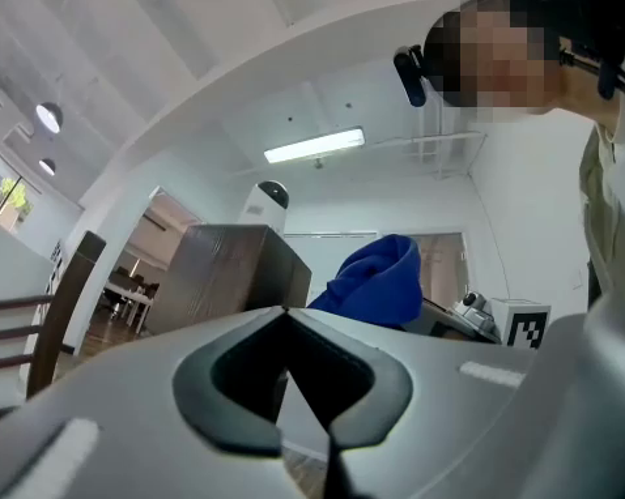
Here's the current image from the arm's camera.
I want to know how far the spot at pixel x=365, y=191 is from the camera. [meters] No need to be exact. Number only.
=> 2.8
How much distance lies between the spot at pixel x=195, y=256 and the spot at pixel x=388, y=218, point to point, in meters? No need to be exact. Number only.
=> 2.5
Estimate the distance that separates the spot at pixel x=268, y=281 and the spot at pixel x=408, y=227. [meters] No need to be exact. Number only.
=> 2.5
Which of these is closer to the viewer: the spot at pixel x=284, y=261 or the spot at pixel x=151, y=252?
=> spot at pixel x=284, y=261
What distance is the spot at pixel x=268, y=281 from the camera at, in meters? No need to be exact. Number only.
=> 0.2
